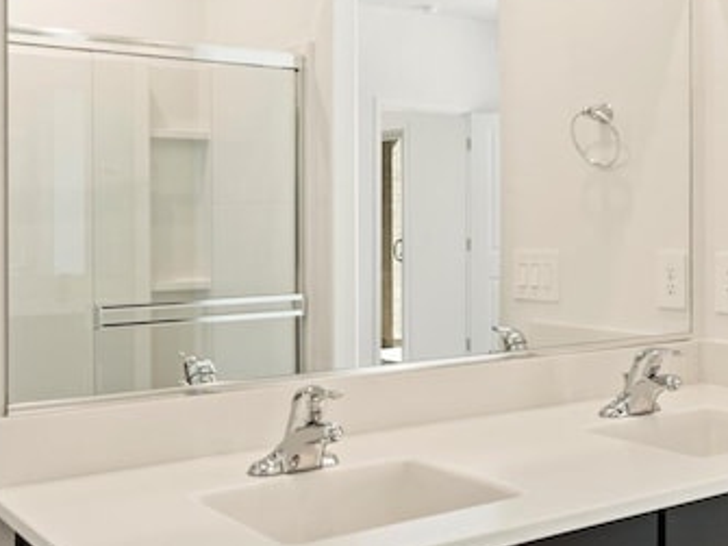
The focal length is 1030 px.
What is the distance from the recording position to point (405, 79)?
186cm

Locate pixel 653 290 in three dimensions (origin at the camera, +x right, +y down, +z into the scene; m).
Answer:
(0.63, 0.04, 2.22)

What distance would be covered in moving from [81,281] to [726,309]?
4.63 feet

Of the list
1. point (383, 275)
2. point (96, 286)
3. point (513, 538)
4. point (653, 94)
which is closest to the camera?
point (513, 538)

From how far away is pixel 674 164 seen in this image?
2234mm

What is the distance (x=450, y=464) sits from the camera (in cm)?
157

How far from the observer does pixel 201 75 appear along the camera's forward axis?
63.6 inches

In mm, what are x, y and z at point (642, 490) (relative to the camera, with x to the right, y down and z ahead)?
(380, 296, 1416)

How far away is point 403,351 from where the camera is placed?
1.85 metres

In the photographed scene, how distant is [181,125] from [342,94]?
309 mm

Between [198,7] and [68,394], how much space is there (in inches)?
24.4

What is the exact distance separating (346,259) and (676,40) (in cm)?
99

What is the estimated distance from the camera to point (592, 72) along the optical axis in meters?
2.12

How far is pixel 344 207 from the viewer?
5.83 feet

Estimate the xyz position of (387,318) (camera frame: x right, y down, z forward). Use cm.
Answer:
(4, 8, 184)

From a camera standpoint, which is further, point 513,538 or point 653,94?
point 653,94

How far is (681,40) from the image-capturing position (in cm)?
224

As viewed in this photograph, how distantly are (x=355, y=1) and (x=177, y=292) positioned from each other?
0.60 m

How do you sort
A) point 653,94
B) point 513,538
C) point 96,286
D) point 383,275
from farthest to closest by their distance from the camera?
1. point 653,94
2. point 383,275
3. point 96,286
4. point 513,538

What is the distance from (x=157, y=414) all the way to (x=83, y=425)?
11 centimetres

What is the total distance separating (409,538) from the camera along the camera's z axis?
3.97 feet

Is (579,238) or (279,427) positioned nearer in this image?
(279,427)

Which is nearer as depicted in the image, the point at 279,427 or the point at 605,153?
the point at 279,427
